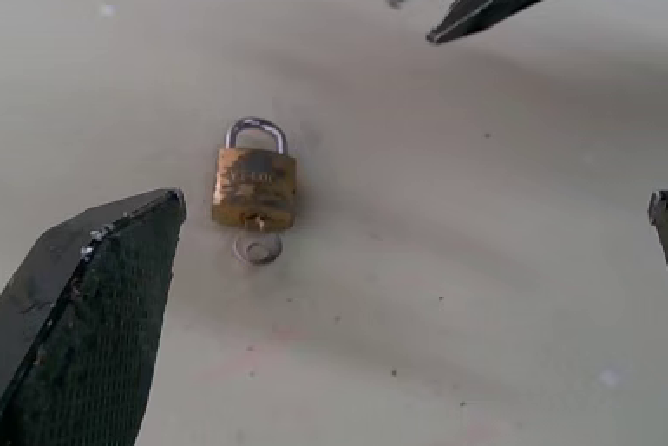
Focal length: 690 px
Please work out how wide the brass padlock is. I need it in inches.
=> 0.9 in
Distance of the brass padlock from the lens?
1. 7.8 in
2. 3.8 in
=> 1.
